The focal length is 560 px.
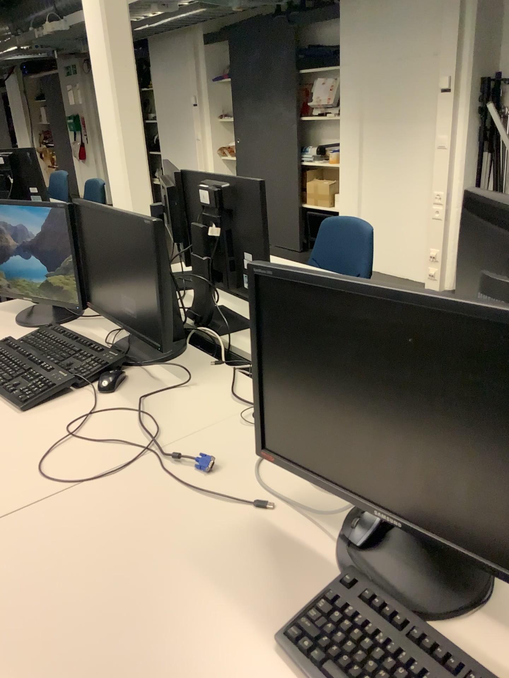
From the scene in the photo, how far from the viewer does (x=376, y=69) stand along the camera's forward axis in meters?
4.35

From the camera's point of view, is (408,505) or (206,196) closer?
(408,505)

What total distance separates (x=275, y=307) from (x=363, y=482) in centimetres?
30

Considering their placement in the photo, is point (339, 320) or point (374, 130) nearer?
point (339, 320)

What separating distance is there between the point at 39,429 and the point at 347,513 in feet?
2.58

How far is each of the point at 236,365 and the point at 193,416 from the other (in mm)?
323

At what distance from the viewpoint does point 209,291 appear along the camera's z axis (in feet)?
7.09

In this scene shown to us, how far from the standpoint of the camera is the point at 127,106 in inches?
134

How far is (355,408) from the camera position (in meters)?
0.84

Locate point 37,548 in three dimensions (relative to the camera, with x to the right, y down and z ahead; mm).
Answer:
(-384, 385, 998)

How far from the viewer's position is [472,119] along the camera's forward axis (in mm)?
3943

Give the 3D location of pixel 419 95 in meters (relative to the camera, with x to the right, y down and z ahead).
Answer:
(1.20, -1.72, 4.09)

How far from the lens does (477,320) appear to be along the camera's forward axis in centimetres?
66

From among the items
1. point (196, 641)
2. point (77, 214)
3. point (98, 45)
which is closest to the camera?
point (196, 641)

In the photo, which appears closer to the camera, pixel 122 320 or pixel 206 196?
pixel 122 320

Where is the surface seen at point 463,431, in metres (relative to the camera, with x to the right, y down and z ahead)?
(0.27, 0.13, 0.72)

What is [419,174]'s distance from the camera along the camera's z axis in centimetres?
428

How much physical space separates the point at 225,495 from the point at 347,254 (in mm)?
1651

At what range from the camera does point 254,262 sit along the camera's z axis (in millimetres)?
900

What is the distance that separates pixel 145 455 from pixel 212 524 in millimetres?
278

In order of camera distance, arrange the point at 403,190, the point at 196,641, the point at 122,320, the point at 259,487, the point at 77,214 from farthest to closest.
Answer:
the point at 403,190 → the point at 77,214 → the point at 122,320 → the point at 259,487 → the point at 196,641

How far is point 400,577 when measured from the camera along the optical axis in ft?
2.85

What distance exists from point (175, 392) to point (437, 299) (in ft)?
3.10
